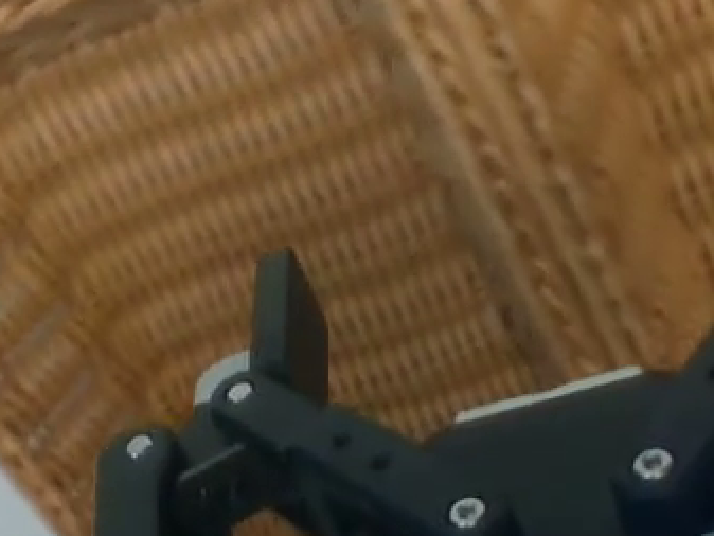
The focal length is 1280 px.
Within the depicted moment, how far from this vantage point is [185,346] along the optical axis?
0.452 meters

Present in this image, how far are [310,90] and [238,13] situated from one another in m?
0.031

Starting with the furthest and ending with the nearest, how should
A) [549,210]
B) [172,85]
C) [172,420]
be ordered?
[172,420] → [172,85] → [549,210]

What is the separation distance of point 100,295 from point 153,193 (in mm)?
46

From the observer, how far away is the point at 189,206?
1.385ft

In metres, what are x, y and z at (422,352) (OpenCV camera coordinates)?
(0.023, 0.029, 0.443)

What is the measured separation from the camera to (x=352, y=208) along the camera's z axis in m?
0.416

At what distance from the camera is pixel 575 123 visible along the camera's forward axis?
1.128ft

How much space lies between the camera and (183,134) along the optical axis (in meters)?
0.409

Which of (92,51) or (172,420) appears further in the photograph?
(172,420)

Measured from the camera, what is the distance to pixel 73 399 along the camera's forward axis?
0.437m

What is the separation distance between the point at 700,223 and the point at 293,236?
0.129 m

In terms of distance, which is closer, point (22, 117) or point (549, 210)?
point (549, 210)

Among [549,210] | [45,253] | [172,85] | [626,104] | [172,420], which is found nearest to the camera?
[549,210]

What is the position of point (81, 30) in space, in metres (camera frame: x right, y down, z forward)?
(-0.081, -0.069, 0.390)

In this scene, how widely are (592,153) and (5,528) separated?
0.303 meters

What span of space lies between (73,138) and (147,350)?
0.270 ft

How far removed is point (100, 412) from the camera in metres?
0.446

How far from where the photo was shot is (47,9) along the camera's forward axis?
334 millimetres

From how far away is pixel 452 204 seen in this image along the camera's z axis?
410 millimetres

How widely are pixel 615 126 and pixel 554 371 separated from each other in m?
0.074

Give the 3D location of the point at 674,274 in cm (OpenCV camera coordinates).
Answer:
(9.5, 0.2, 38.7)

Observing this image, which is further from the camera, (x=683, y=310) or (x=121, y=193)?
(x=121, y=193)
